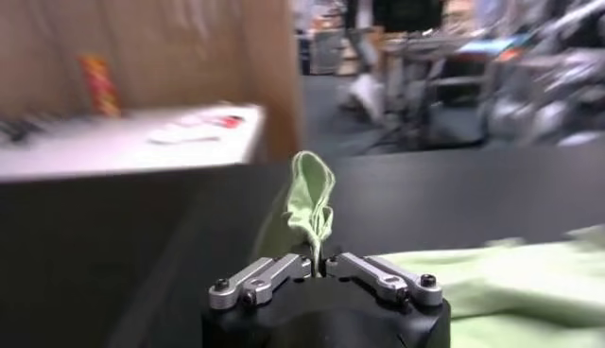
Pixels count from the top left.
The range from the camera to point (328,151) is 276 cm.
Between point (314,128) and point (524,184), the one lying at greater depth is point (314,128).
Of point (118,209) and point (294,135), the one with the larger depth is point (294,135).
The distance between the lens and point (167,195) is 55 cm.
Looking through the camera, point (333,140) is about 299 cm away.
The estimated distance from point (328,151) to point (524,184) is 228 cm.
